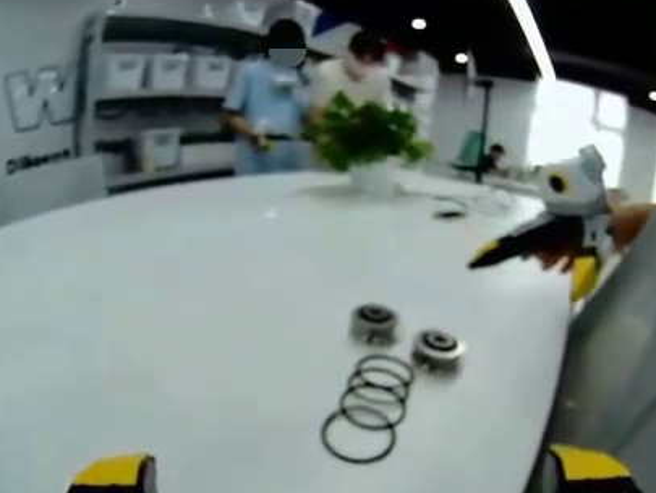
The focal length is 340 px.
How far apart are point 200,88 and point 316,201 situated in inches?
69.37

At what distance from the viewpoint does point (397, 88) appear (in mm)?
4135

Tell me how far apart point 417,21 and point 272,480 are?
15.779 ft

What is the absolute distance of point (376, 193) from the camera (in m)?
1.011

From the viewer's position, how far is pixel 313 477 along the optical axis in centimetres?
15.1

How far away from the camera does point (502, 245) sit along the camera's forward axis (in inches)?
14.62

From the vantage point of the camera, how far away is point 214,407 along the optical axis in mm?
195

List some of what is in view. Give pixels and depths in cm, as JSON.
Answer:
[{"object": "leafy plant", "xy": [368, 135], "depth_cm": 92.5}]

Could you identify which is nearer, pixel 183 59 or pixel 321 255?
pixel 321 255

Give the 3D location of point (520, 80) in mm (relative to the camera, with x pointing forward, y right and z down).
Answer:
(4390, 2942, -2750)

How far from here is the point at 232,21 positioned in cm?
201.7

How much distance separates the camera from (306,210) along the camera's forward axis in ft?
2.515

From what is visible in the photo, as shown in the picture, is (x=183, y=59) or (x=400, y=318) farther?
(x=183, y=59)

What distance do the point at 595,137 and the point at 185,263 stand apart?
552.0cm

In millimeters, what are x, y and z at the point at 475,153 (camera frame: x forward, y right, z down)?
(2072, 951, -639)

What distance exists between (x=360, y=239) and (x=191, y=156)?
2.273 meters

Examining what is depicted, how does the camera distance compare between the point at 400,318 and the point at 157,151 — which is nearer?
the point at 400,318

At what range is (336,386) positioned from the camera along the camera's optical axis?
22.4cm
